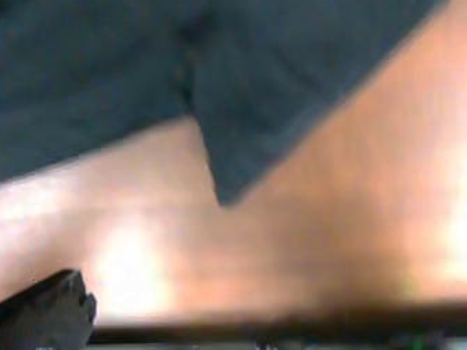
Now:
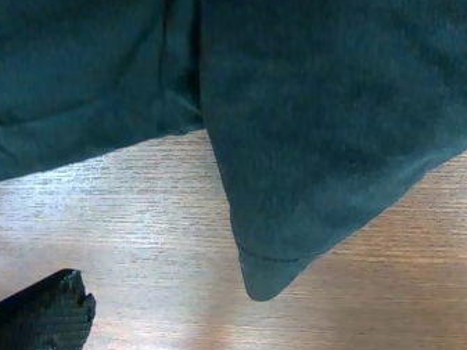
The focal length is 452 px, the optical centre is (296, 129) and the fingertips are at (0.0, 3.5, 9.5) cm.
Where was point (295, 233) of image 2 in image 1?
[241, 165]
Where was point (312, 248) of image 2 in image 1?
[252, 177]
